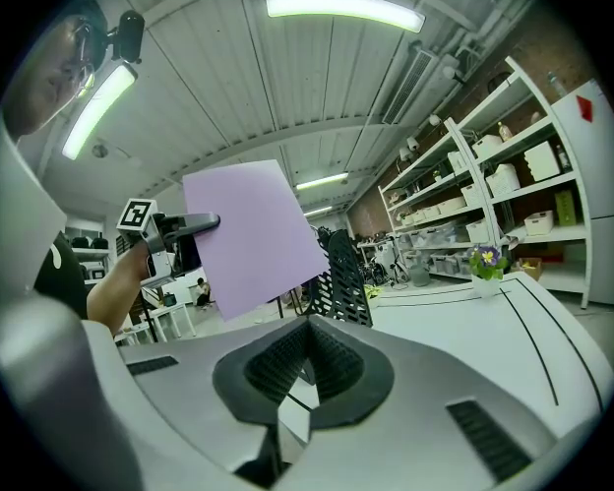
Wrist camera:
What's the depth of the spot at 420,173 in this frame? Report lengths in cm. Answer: Around 224.6 cm
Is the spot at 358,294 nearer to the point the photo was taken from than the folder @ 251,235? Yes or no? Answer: No
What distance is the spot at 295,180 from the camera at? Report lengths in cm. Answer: Around 380.0 cm
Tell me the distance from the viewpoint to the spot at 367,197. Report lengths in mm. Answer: Around 5030 mm
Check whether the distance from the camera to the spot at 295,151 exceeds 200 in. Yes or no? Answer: No
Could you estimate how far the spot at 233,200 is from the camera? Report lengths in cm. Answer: Around 29.5 cm
